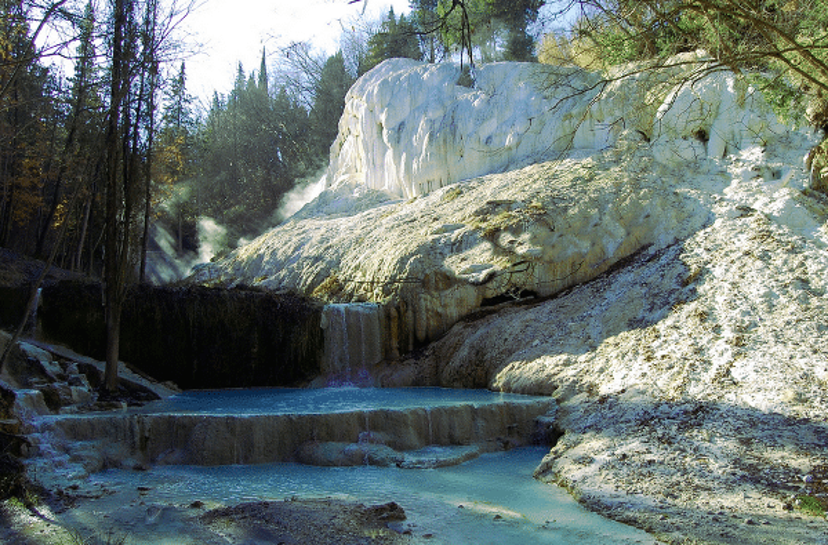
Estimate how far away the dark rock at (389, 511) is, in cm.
496.5
